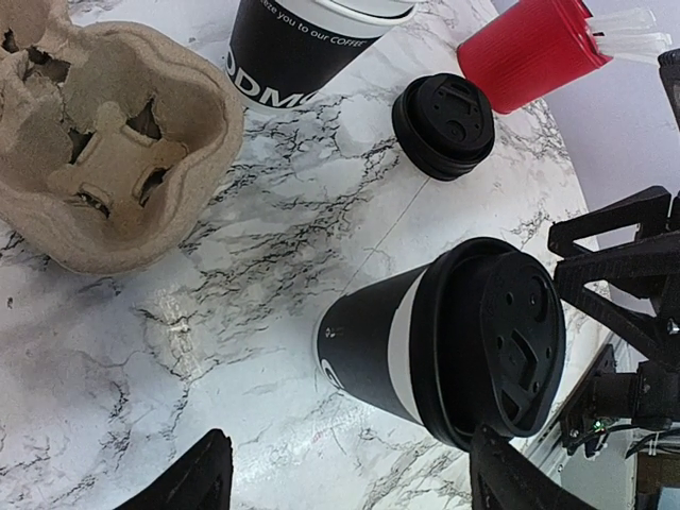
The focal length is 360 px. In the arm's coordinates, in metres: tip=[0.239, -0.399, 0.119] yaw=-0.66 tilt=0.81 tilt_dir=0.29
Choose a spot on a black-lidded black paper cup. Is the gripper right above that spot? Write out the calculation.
Black-lidded black paper cup: pixel (452, 345)
Spot straight below the gripper: (247, 394)
Error right in the picture ≈ 0.033 m
Error up in the picture ≈ 0.028 m
Picture right, in the arm's axes = (cos(yaw), sin(yaw)) = (cos(-0.66), sin(-0.66)) = (0.790, -0.613)
Picture up, in the arm's axes = (-sin(yaw), cos(yaw)) = (0.613, 0.790)
Move = error right * picture right + error up * picture up = 0.033 * (0.790, -0.613) + 0.028 * (0.613, 0.790) = (0.043, 0.002) m
Goal = tip + move = (0.239, -0.399) + (0.043, 0.002) = (0.282, -0.397) m
Length of the move = sqrt(0.043^2 + 0.002^2) = 0.043 m
Lined up (within 0.02 m)? 0.043 >= 0.02, so no
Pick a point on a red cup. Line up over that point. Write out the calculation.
Red cup: pixel (539, 47)
Spot straight below the gripper: (247, 394)
Error right in the picture ≈ 0.233 m
Error up in the picture ≈ 0.296 m
Picture right, in the arm's axes = (cos(yaw), sin(yaw)) = (cos(-0.66), sin(-0.66)) = (0.790, -0.613)
Picture up, in the arm's axes = (-sin(yaw), cos(yaw)) = (0.613, 0.790)
Move = error right * picture right + error up * picture up = 0.233 * (0.790, -0.613) + 0.296 * (0.613, 0.790) = (0.366, 0.091) m
Goal = tip + move = (0.239, -0.399) + (0.366, 0.091) = (0.605, -0.308) m
Length of the move = sqrt(0.366^2 + 0.091^2) = 0.377 m
Lined up before moving (within 0.02 m)? 0.377 >= 0.02, so no
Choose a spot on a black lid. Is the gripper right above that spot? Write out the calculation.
Black lid: pixel (442, 117)
Spot straight below the gripper: (247, 394)
Error right in the picture ≈ 0.131 m
Error up in the picture ≈ 0.194 m
Picture right, in the arm's axes = (cos(yaw), sin(yaw)) = (cos(-0.66), sin(-0.66)) = (0.790, -0.613)
Picture up, in the arm's axes = (-sin(yaw), cos(yaw)) = (0.613, 0.790)
Move = error right * picture right + error up * picture up = 0.131 * (0.790, -0.613) + 0.194 * (0.613, 0.790) = (0.222, 0.073) m
Goal = tip + move = (0.239, -0.399) + (0.222, 0.073) = (0.461, -0.326) m
Length of the move = sqrt(0.222^2 + 0.073^2) = 0.234 m
Lined up (within 0.02 m)? 0.234 >= 0.02, so no
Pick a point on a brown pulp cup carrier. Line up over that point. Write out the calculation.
Brown pulp cup carrier: pixel (121, 126)
Spot straight below the gripper: (247, 394)
Error right in the picture ≈ -0.082 m
Error up in the picture ≈ 0.132 m
Picture right, in the arm's axes = (cos(yaw), sin(yaw)) = (cos(-0.66), sin(-0.66)) = (0.790, -0.613)
Picture up, in the arm's axes = (-sin(yaw), cos(yaw)) = (0.613, 0.790)
Move = error right * picture right + error up * picture up = -0.082 * (0.790, -0.613) + 0.132 * (0.613, 0.790) = (0.016, 0.155) m
Goal = tip + move = (0.239, -0.399) + (0.016, 0.155) = (0.255, -0.244) m
Length of the move = sqrt(0.016^2 + 0.155^2) = 0.156 m
Lined up before moving (within 0.02 m)? 0.156 >= 0.02, so no
